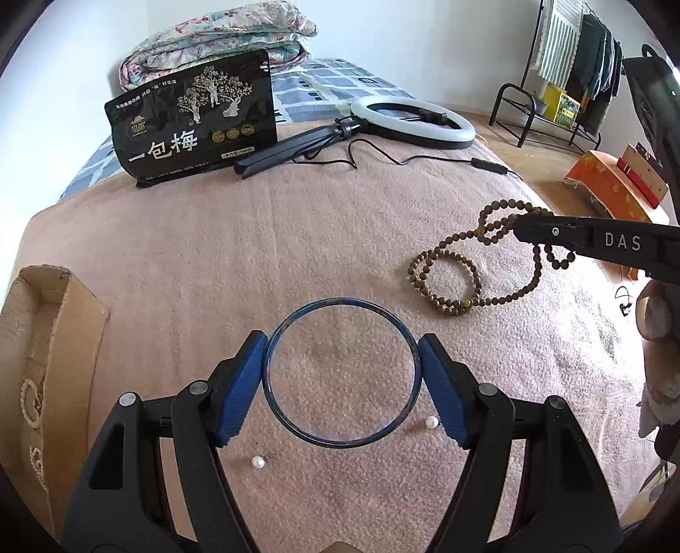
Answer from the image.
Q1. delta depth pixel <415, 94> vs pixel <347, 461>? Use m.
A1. The distance from the camera to pixel <415, 94> exceeds that to pixel <347, 461> by 1.296 meters.

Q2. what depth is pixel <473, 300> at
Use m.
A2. From the lens, pixel <473, 300> is about 0.207 meters away.

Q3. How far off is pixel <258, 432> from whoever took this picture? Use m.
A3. Pixel <258, 432> lies at roughly 0.142 meters from the camera.

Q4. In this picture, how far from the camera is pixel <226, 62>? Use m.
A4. The depth of pixel <226, 62> is 0.219 meters.

